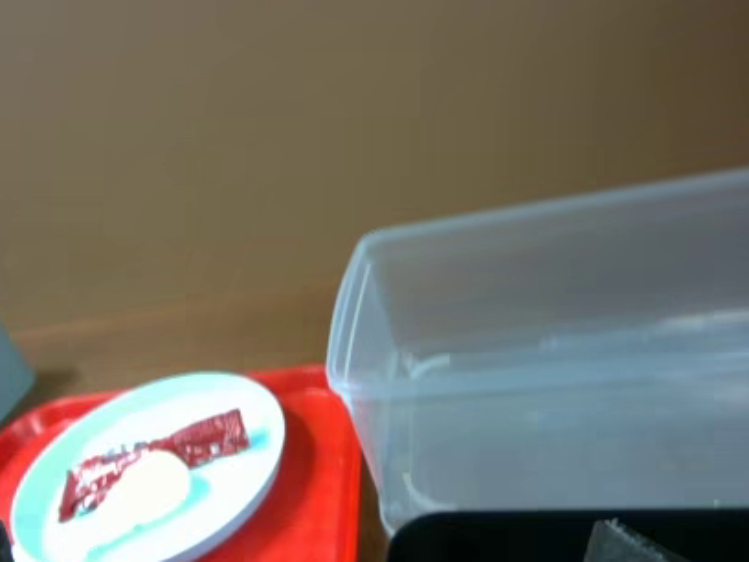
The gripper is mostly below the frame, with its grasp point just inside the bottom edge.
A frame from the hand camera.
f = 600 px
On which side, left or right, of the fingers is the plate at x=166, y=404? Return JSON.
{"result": "left"}
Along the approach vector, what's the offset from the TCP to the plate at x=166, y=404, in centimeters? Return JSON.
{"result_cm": 31.7}
